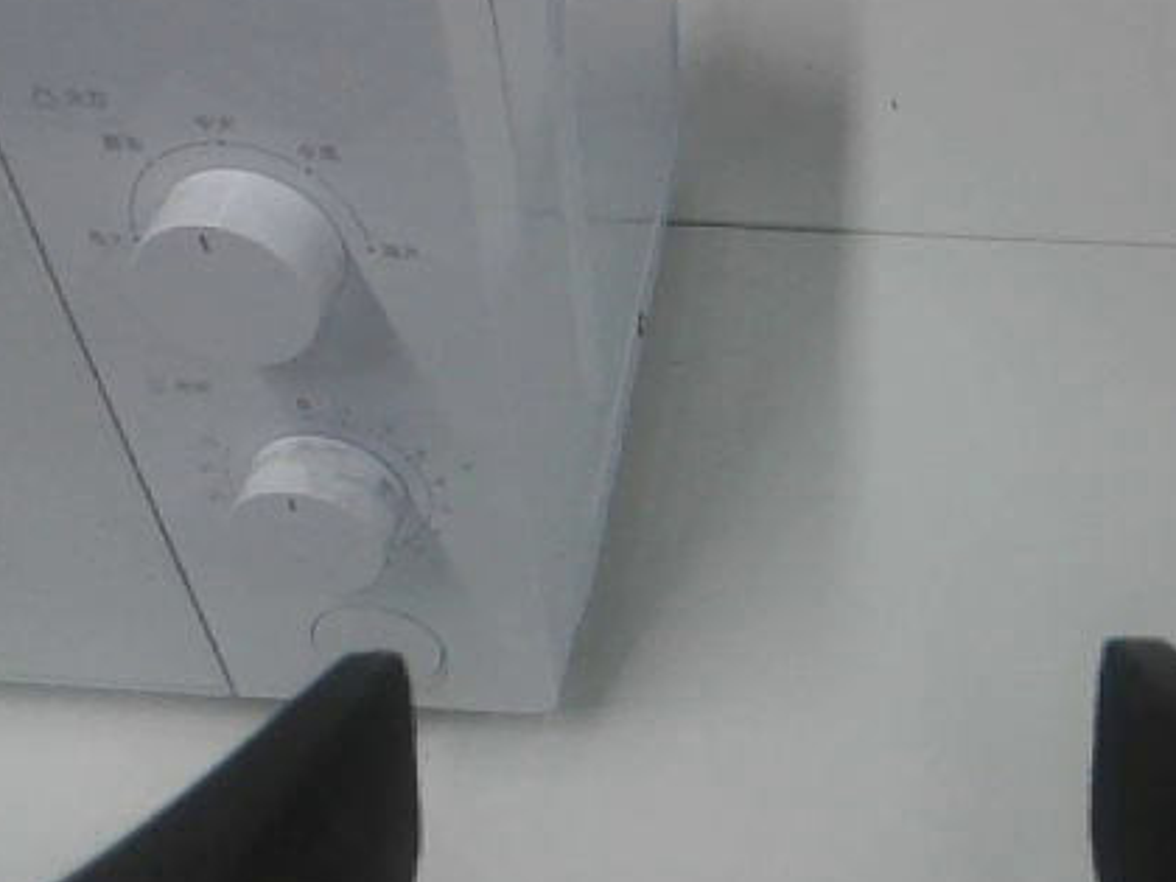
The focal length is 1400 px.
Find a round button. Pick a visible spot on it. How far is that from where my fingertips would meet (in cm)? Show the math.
Where the fingertips would meet: at (748, 743), depth: about 12.0 cm
Round button: at (236, 267), depth: about 26.6 cm
Forward = object depth - fingertip depth = 26.6 - 12.0 = 14.6 cm
Right of the fingertips: about -9.7 cm
Down from the fingertips: about -5.2 cm
Straight-line distance = sqrt(forward^2 + right^2 + down^2) = sqrt(14.6^2 + (-9.7)^2 + (-5.2)^2) = 18.3 cm
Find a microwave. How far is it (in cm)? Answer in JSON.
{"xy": [261, 65], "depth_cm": 25.4}
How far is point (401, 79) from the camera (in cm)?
25.5
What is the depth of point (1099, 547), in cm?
45.9
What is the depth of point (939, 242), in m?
0.577
